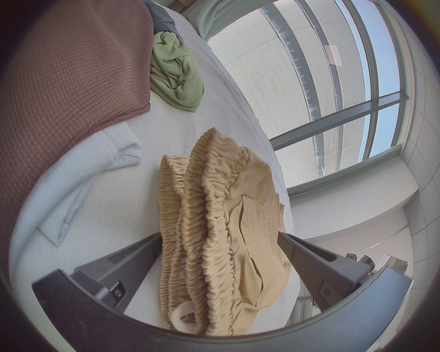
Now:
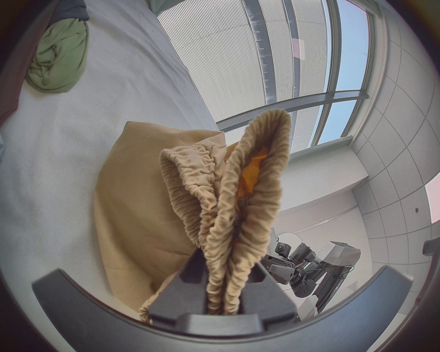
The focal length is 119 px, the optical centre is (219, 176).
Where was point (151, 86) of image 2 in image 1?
[236, 114]
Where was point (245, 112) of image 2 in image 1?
[295, 129]
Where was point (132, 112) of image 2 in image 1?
[236, 138]
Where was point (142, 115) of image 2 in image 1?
[240, 140]
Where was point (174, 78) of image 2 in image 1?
[241, 104]
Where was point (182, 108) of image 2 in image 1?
[253, 132]
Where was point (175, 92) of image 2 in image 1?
[246, 117]
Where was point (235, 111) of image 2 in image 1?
[286, 129]
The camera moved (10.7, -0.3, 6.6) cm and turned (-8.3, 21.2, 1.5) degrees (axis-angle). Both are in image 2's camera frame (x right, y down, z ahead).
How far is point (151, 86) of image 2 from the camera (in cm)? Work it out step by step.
Match in image 1: (236, 114)
Lens distortion: too large to triangulate
Estimated depth: about 24.9 cm
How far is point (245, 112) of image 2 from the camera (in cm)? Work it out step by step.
Match in image 1: (295, 129)
Lens distortion: too large to triangulate
Estimated depth: about 132.7 cm
